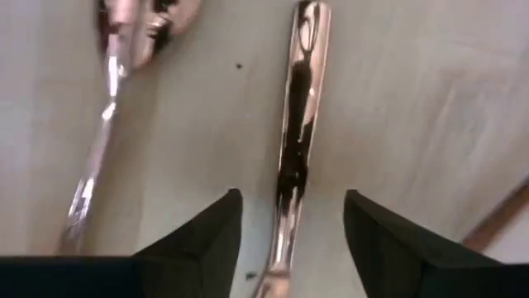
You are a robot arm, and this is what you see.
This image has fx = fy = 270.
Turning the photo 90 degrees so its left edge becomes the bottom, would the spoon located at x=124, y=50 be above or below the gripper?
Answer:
below
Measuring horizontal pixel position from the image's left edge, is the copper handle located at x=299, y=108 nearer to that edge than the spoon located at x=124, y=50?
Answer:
no
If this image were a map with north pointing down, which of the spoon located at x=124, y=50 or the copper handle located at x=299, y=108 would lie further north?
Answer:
the copper handle
